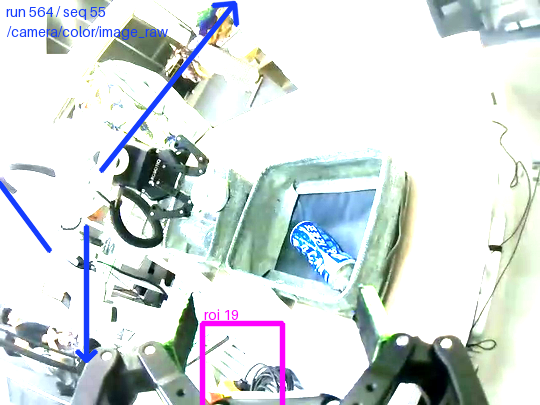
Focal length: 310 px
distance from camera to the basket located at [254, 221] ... 58.3 centimetres.
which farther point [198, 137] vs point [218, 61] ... Point [218, 61].
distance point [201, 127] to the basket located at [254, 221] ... 86.0 centimetres.
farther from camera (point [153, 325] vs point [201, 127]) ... Point [201, 127].
